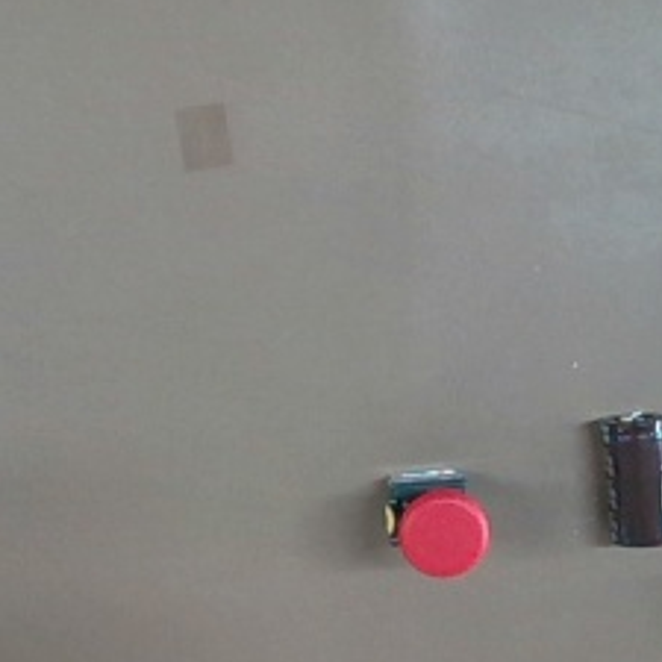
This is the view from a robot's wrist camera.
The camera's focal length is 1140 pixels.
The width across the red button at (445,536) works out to 4 centimeters.
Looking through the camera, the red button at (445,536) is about 49 centimeters away.
